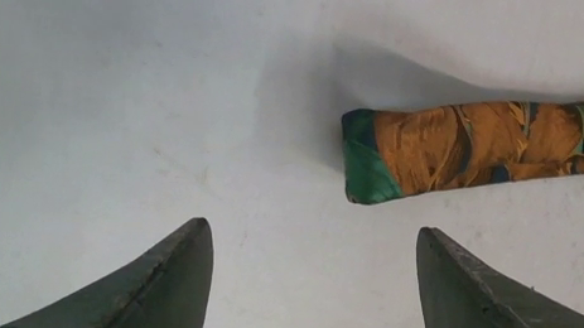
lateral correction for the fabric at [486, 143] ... right
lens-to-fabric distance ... 23.8 cm
